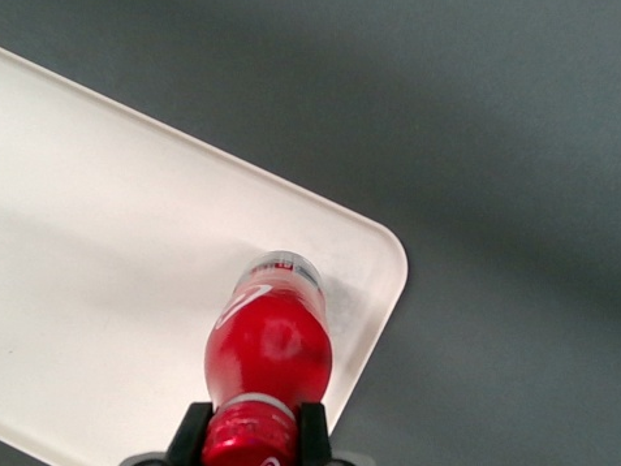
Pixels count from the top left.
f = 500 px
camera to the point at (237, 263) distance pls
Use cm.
Approximately 36.5 cm.
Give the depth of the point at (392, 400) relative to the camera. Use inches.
Approximately 14.5 in.
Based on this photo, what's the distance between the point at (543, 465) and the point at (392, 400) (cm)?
Approximately 12.2 cm.
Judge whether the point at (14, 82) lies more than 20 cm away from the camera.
Yep.
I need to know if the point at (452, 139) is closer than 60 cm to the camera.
Yep.
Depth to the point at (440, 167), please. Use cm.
Approximately 36.8 cm.
